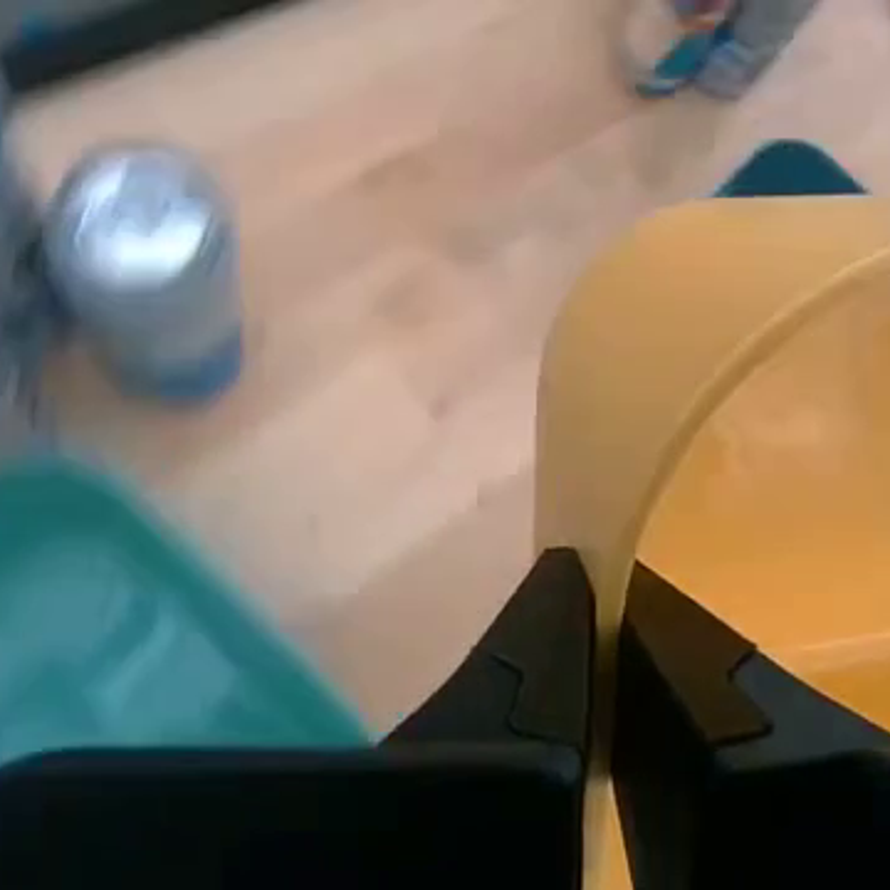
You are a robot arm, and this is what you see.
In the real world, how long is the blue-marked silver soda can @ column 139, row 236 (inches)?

3.9

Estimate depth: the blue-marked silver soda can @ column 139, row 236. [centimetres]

27.8

